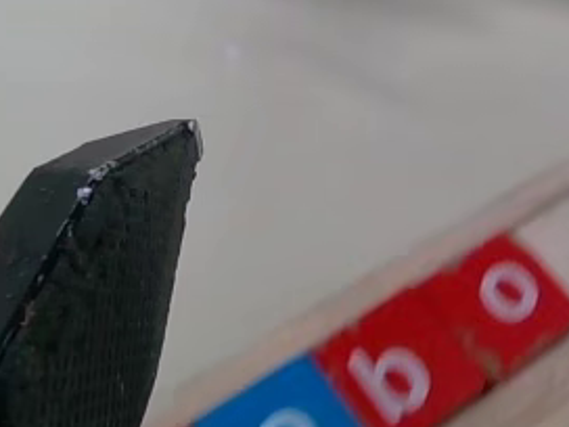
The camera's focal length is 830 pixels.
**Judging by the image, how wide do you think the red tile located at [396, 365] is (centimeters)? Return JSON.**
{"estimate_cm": 3.1}

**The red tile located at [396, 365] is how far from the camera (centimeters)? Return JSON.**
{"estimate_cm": 19.7}

